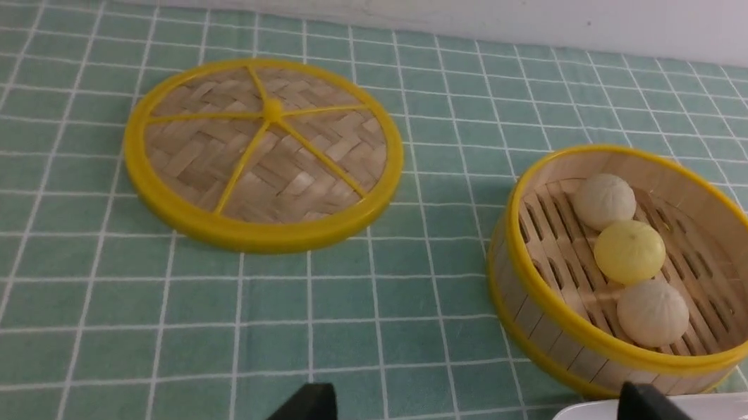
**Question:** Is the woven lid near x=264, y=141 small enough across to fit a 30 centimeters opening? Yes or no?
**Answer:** Yes.

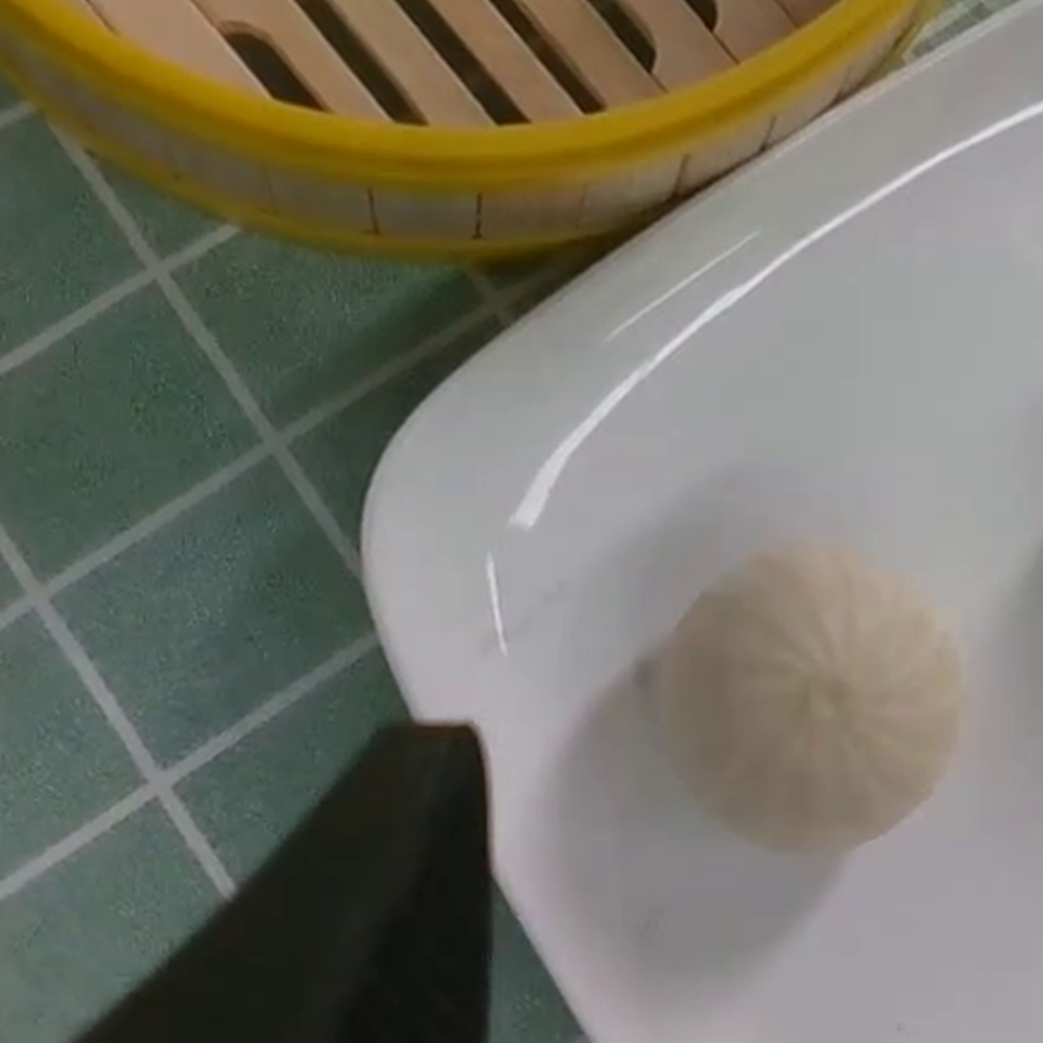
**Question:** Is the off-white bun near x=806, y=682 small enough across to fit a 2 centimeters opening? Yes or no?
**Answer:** No.

